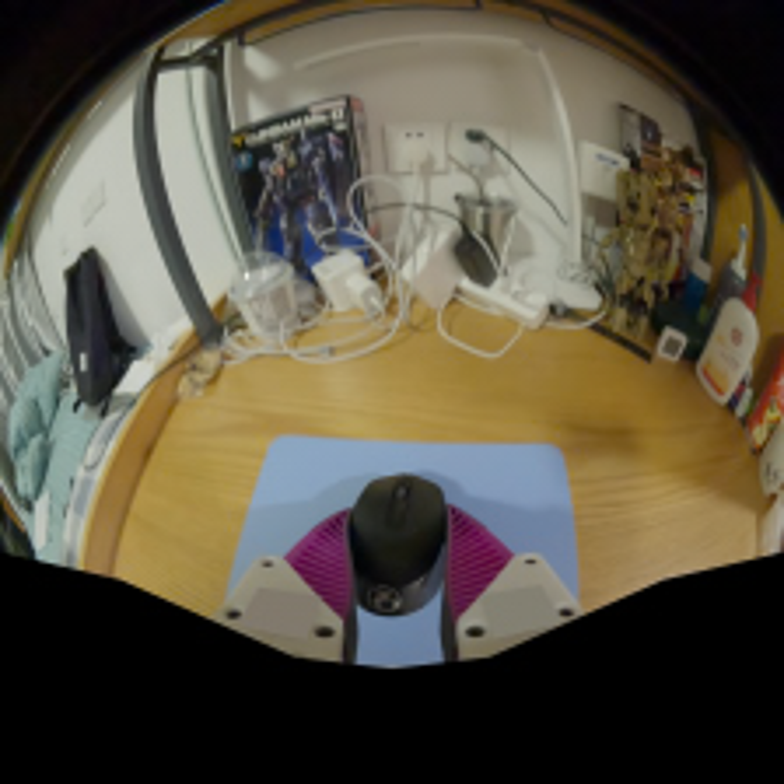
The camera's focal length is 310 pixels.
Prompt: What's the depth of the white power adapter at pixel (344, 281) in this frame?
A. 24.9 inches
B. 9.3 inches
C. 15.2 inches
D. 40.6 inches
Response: C.

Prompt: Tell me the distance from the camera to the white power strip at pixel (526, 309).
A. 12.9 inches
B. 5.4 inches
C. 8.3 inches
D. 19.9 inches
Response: A.

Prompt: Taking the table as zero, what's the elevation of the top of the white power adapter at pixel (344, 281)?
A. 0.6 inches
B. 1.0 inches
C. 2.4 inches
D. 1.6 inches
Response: C.

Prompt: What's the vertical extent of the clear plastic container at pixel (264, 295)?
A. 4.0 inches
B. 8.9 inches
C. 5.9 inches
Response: A.

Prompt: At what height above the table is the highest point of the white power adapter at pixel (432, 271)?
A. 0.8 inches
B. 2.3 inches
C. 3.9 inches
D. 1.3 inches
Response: C.

